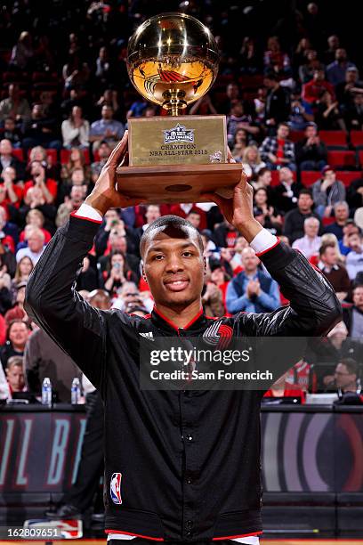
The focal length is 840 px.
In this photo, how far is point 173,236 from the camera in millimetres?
2502

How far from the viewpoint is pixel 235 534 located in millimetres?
2236

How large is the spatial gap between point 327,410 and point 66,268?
380cm

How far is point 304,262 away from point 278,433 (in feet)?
11.5

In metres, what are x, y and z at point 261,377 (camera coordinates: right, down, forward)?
(0.24, 0.31, 2.47)

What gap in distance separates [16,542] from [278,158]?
21.7ft

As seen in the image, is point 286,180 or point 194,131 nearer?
point 194,131

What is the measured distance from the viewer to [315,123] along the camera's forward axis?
12125 mm

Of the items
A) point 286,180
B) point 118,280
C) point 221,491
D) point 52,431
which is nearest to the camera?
point 221,491

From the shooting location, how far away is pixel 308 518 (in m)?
5.61

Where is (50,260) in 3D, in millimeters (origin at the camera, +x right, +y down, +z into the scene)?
(-370, -34, 2359)

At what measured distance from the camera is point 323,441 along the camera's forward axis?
5.73 metres

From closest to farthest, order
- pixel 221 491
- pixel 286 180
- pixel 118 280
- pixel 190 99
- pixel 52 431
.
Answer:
1. pixel 221 491
2. pixel 190 99
3. pixel 52 431
4. pixel 118 280
5. pixel 286 180

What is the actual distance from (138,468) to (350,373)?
14.1 ft

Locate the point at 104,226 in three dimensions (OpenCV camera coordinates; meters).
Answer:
(-0.82, -0.49, 8.90)

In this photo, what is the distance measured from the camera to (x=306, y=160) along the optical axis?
432 inches

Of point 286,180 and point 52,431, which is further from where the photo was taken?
point 286,180

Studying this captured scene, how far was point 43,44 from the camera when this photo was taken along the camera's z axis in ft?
45.0

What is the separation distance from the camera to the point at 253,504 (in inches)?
91.2

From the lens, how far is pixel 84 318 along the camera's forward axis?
2428 mm

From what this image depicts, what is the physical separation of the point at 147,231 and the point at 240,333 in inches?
16.8

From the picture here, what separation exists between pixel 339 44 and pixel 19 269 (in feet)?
29.0

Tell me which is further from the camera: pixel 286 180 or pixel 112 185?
pixel 286 180
